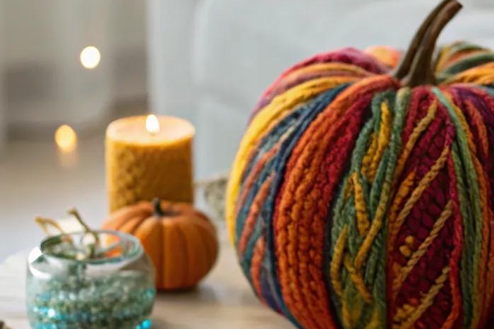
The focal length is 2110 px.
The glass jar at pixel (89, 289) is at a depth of 1.46 m.
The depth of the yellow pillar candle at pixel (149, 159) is 1.60 m.
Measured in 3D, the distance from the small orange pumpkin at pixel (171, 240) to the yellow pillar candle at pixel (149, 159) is 0.10 m.
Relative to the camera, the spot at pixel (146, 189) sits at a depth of 1.61 m.
